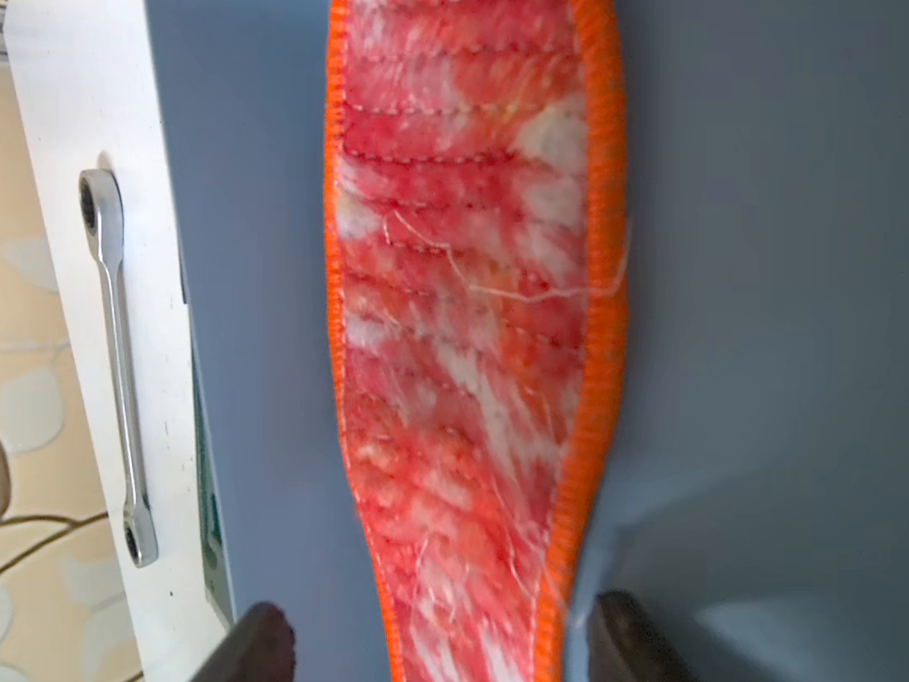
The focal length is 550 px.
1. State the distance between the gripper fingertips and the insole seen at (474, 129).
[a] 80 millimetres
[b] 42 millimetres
a
